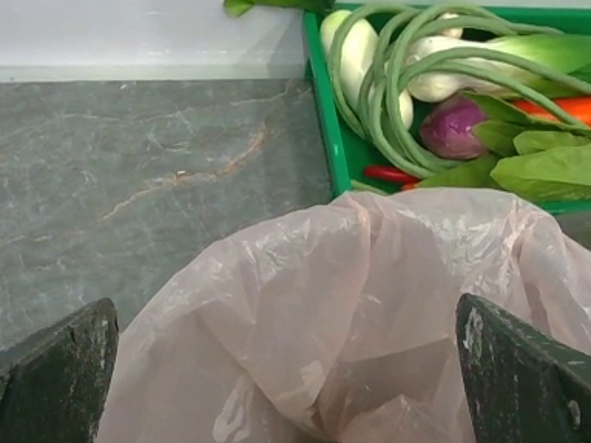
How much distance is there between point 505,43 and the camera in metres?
0.578

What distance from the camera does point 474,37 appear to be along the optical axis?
2.014ft

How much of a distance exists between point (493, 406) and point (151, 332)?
11.5cm

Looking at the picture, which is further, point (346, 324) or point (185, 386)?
point (346, 324)

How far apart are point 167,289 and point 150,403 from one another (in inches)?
1.89

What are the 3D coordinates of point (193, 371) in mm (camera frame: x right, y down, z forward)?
(-40, 59, 236)

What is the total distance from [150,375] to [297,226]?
7.4 cm

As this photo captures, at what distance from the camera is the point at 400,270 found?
24.1cm

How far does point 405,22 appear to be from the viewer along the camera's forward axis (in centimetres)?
55.9

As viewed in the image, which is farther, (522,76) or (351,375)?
(522,76)

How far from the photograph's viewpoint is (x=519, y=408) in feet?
0.358

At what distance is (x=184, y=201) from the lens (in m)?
0.534

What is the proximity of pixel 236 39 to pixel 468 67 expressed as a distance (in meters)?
0.229

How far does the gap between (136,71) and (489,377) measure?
1.787 feet

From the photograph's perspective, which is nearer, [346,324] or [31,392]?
[31,392]

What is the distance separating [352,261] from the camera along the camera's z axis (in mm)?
235

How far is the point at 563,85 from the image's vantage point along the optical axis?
1.896 feet

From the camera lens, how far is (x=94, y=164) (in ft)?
1.774

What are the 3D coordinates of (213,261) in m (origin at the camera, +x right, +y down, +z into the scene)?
(-0.029, 0.014, 0.212)

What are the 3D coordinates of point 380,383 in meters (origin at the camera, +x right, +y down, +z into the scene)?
(0.045, 0.086, 0.320)

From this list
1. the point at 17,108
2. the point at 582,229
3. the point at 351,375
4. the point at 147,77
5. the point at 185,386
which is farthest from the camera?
the point at 147,77

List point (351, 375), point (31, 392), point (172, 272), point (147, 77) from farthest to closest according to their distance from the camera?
point (147, 77), point (172, 272), point (351, 375), point (31, 392)

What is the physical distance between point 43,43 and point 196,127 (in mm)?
167
